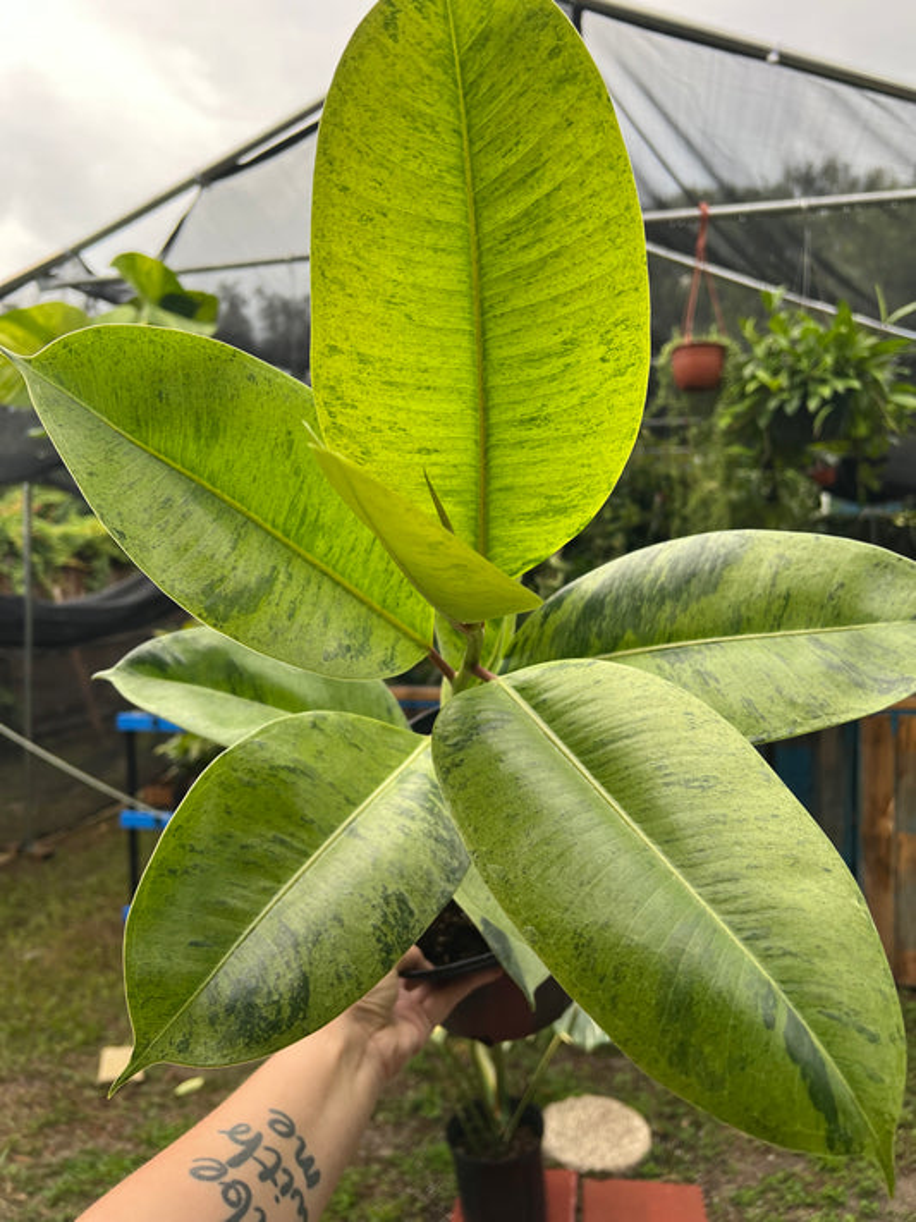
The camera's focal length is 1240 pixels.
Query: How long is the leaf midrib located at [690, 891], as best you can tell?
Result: close to 25.7 cm
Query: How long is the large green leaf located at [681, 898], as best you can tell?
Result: close to 25.3 cm
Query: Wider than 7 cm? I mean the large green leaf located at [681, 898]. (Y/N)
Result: Y
